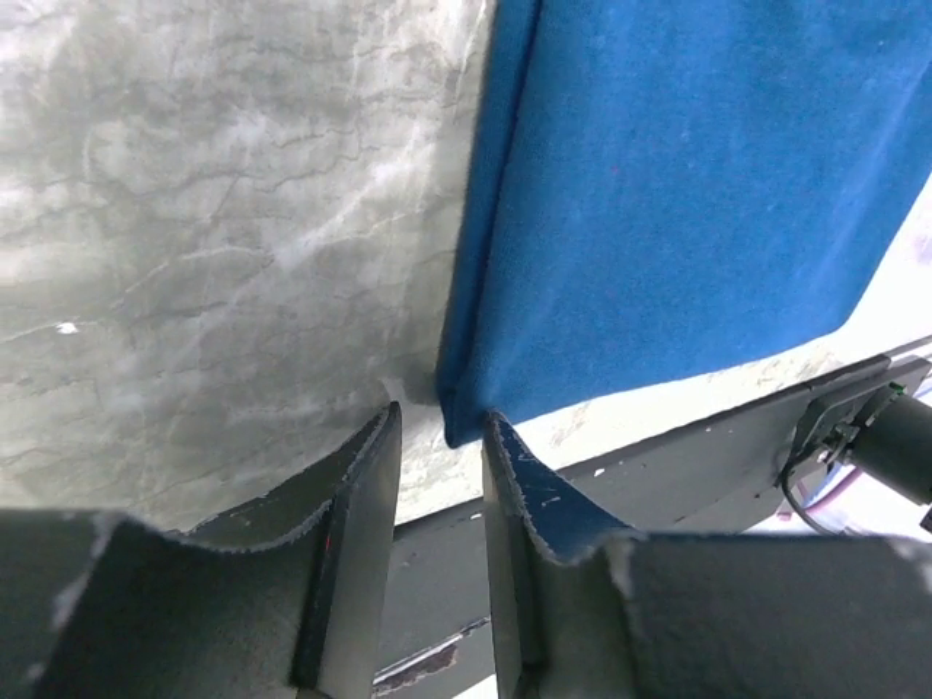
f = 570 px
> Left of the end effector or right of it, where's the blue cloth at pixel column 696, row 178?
right
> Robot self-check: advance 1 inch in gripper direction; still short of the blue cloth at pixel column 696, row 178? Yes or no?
yes
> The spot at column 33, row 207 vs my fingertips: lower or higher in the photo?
higher
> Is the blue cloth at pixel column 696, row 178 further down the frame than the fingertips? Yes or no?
no
